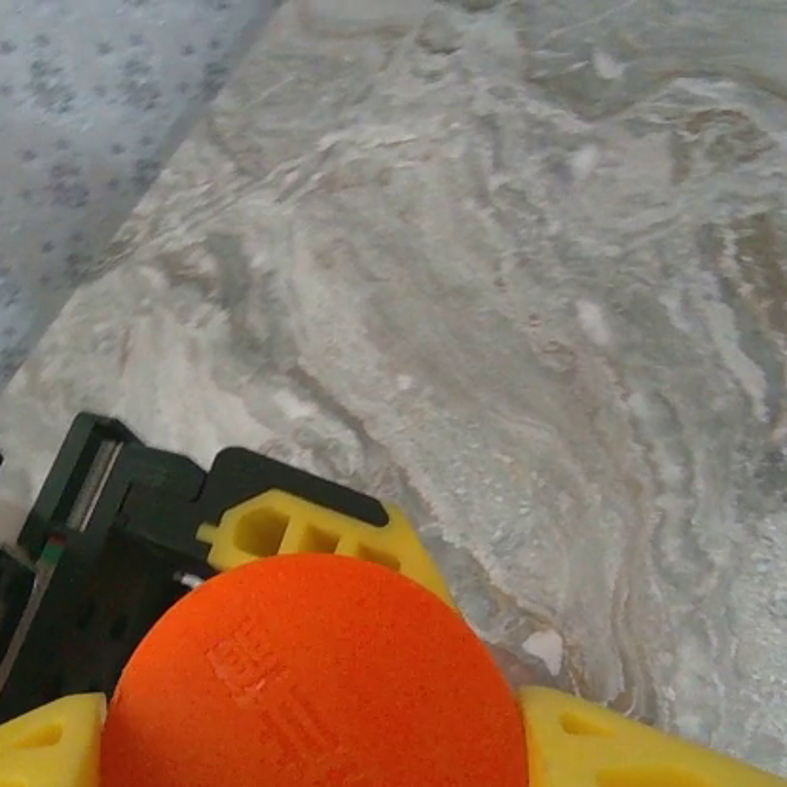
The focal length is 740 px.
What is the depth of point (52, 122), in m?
0.663
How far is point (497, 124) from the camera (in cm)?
49.0
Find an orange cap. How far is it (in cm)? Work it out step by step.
Pixel: (311, 750)
Endpoints: (103, 732), (522, 732)
Apparent size = 522 - 103 = 419 px
Real size ~ 4.7 cm
Depth = focal length * real size / apparent size = 740 * 4.7 / 419 = 8.3 cm
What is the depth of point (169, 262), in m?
0.627
